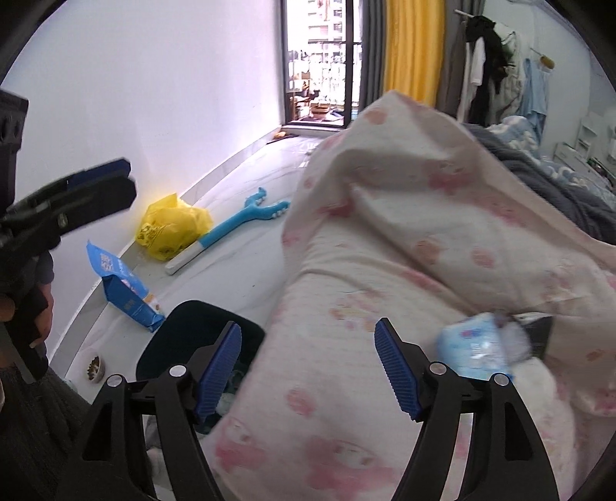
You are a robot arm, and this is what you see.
Q1. What's the camera depth reading for the pink-print quilt located at (385, 251)? (Unit: inches) Just the number.
A1. 11.1

Q2. quick check: the spot at (117, 258) or the spot at (306, 441) closer to cam?
A2. spot at (306, 441)

Q3. Depth estimate for the spot at (129, 296), please. (Unit: inches) Just the number.
A3. 21.6

Q4. Find the distance between the spot at (360, 446) and the camera. (Unit: inches) Just the number.
A4. 5.1

Q5. Along the viewing direction, how far away is the spot at (331, 78)? (Unit: inches) Just the number.
A5. 90.9

